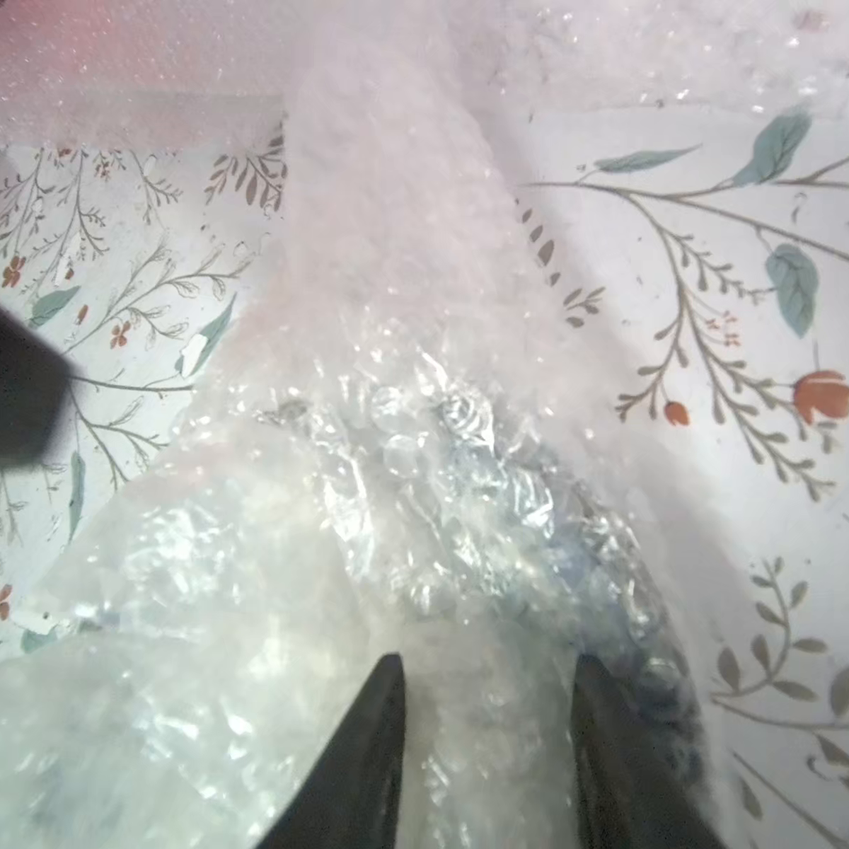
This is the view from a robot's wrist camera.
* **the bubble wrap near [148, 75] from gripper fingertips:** 31.8 centimetres
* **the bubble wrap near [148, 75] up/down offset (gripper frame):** up: 12.6 centimetres
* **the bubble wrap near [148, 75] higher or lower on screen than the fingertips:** higher
